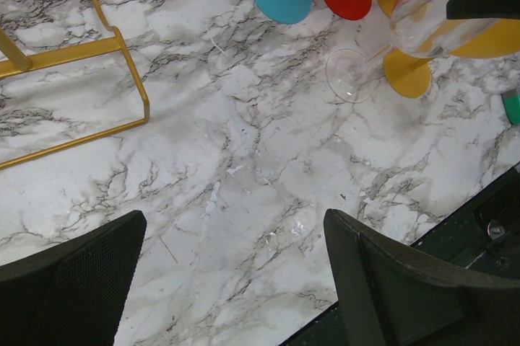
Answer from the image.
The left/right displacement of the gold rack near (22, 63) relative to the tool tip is 0.158 metres left.
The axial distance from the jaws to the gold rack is 0.129 metres.
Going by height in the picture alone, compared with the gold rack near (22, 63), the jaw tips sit lower.
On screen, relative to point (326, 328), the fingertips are higher.
